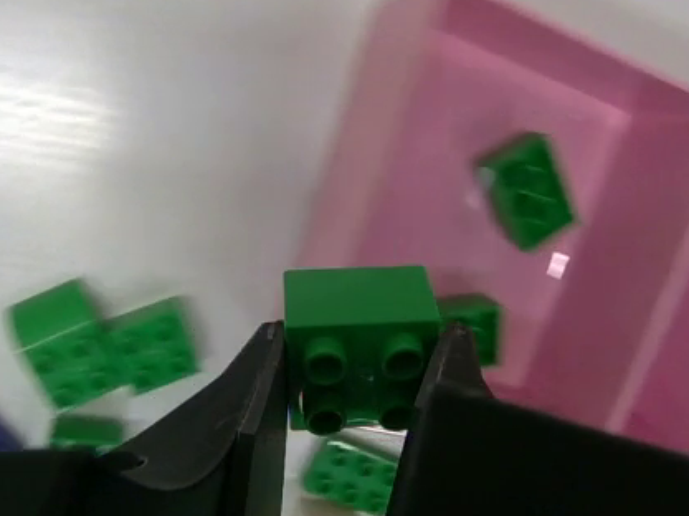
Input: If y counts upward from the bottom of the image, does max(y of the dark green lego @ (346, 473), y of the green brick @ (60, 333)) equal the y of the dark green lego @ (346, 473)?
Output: no
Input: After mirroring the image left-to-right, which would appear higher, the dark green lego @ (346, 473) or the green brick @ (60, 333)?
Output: the green brick
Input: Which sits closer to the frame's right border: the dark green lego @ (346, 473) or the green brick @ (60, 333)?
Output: the dark green lego
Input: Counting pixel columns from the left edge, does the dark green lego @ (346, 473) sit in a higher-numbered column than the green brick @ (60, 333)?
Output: yes
